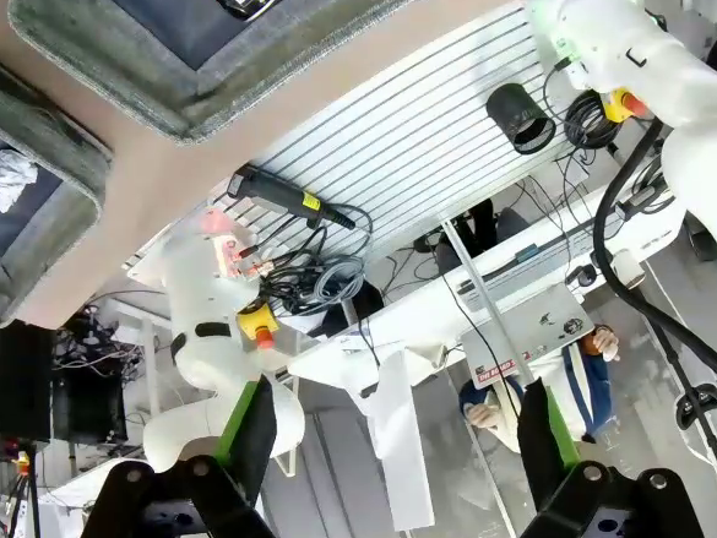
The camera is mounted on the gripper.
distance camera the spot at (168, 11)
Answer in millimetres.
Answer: I'd say 311 mm.
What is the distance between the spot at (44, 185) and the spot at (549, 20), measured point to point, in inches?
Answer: Just about 23.5 in.
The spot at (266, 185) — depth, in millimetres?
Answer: The spot at (266, 185) sits about 515 mm away.
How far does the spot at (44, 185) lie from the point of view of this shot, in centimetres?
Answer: The camera is 38.1 cm from the spot at (44, 185).
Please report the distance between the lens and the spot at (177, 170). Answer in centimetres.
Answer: Looks like 43.3 cm.
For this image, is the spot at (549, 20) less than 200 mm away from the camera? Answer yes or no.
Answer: No
